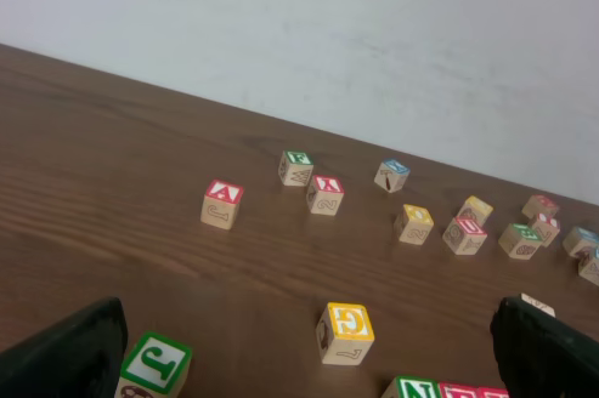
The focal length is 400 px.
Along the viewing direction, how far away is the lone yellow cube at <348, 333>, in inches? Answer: 10.7 inches
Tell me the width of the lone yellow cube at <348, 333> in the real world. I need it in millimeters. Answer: 43 millimeters
